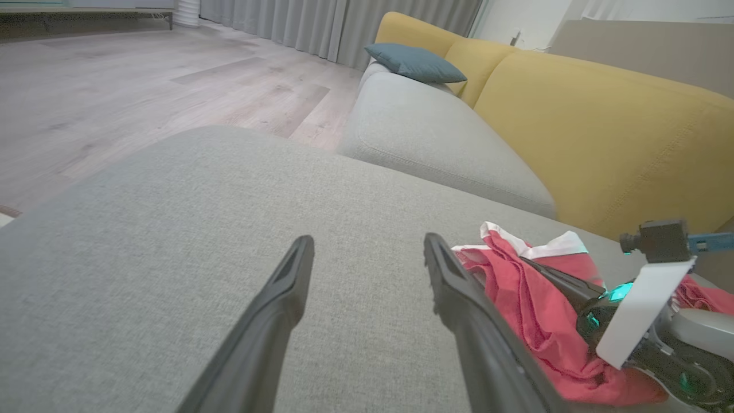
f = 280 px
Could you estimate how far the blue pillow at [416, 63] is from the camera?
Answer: 1532 millimetres
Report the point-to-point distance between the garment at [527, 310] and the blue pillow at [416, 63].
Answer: 1611 millimetres
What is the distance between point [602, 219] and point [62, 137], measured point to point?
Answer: 1546 millimetres
